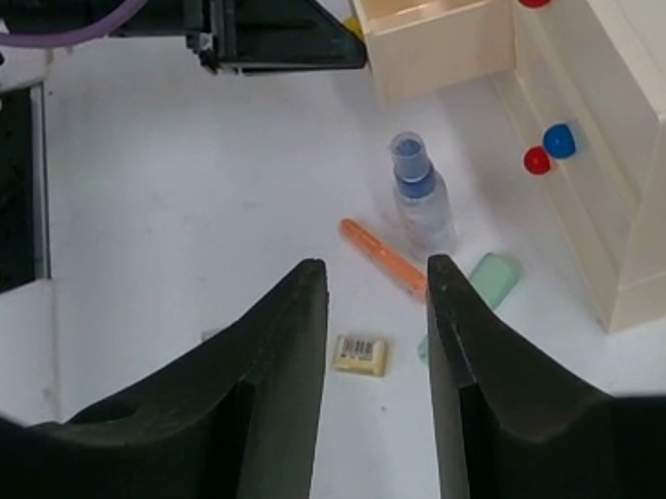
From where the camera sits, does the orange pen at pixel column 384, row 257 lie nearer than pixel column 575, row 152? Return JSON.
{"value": false}
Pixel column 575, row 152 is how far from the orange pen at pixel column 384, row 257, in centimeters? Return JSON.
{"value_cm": 16.1}
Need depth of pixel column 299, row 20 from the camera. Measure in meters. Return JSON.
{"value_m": 0.408}
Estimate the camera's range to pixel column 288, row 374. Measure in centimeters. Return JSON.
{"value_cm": 10.3}
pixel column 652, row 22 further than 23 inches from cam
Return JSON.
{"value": false}
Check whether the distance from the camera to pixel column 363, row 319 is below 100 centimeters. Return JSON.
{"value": true}
